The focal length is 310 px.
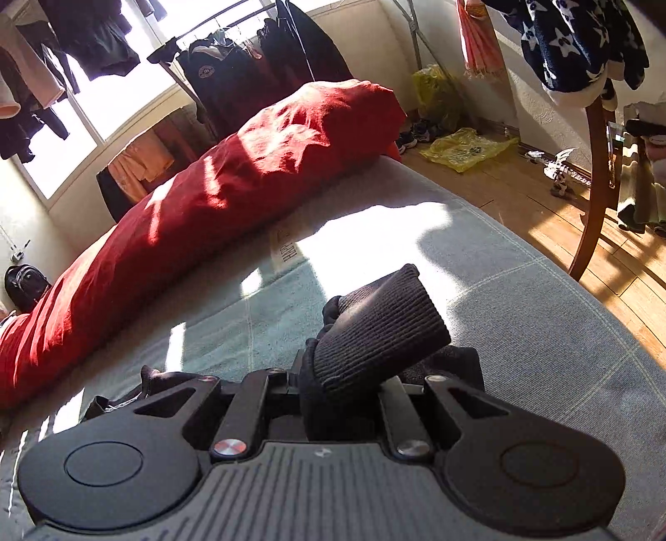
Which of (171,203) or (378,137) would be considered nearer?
(378,137)

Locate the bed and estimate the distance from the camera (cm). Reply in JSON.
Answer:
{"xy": [520, 300], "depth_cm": 25.3}

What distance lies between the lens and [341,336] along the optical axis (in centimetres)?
8.7

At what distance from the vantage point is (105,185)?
1414 mm

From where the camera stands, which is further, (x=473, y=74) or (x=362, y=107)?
(x=473, y=74)

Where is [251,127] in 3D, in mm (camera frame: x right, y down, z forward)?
(-170, -377, 650)

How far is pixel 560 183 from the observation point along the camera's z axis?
3.116ft

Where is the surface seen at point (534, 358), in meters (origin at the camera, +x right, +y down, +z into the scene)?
(0.173, 0.058, 0.207)

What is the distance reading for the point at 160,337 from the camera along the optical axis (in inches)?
18.81

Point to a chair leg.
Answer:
(591, 217)

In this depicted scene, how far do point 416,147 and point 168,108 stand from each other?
173.3 centimetres

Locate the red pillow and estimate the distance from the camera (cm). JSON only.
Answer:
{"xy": [217, 200], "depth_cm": 53.8}

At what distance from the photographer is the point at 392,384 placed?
8.3cm

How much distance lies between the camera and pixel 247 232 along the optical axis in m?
0.567

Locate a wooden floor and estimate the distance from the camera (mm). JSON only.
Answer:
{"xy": [541, 208], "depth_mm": 977}

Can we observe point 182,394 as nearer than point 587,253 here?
Yes

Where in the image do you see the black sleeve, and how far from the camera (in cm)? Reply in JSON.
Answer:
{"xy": [383, 329], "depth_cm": 8.0}

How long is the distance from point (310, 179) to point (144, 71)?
2099mm

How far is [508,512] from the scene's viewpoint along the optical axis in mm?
36

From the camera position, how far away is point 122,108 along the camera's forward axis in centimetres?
164.3

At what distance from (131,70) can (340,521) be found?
229.6 centimetres

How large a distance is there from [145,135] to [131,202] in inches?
15.48
